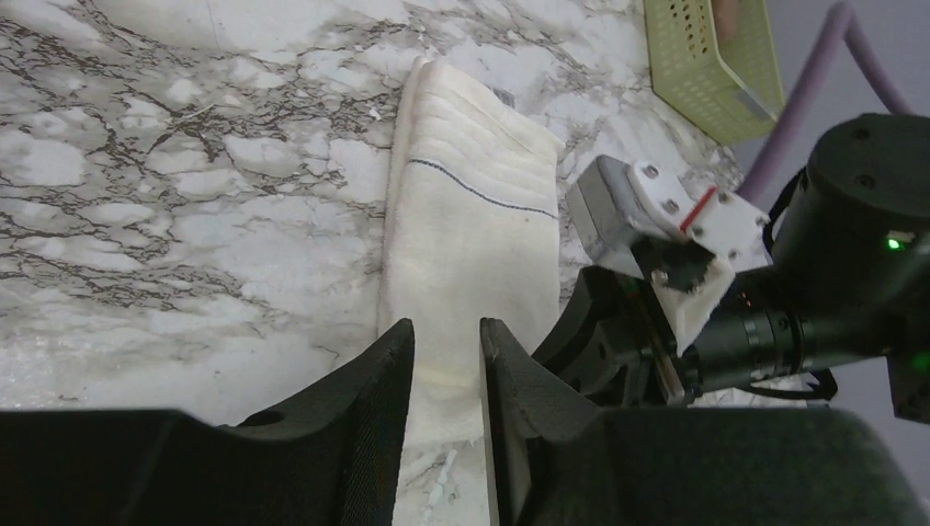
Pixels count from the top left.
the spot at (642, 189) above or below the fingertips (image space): above
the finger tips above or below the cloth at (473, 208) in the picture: below
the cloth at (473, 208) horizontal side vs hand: right
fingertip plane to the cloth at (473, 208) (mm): 161
